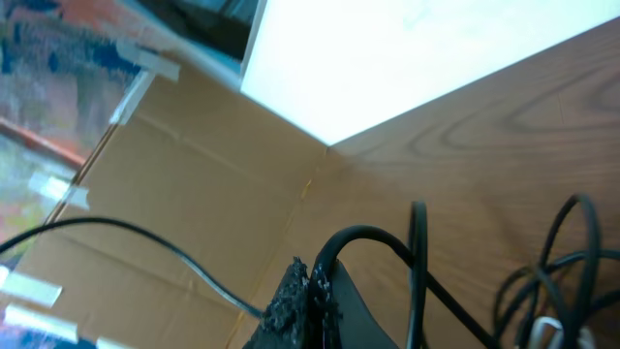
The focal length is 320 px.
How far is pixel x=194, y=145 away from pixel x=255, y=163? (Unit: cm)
roughly 19.1 centimetres
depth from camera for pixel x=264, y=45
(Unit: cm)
roughly 71.8 centimetres
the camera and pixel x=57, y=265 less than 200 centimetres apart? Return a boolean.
true
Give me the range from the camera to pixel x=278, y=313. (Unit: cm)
roughly 6.7 centimetres
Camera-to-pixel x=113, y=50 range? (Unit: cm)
roughly 89.7 centimetres
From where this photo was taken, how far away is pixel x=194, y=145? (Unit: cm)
roughly 95.0 centimetres
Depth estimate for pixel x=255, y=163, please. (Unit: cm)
roughly 100.4 centimetres
